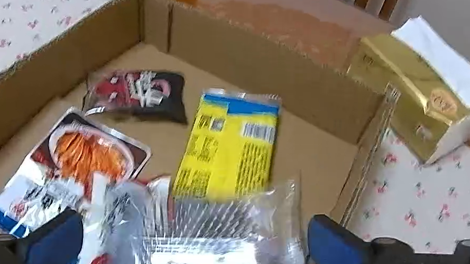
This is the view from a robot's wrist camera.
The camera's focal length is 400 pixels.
- Suppose the yellow packet at (228, 149) is rotated so it points at the black-red packet at (138, 94). Does it then point left or right in the camera's view?
- left
- Would the orange noodle packet at (88, 155) survive a crop that discards the left half of the image?
- no
- Hauling the yellow packet at (228, 149) over to the black-red packet at (138, 94), which side of the yellow packet at (228, 149) is the trailing side, left or right?
- right
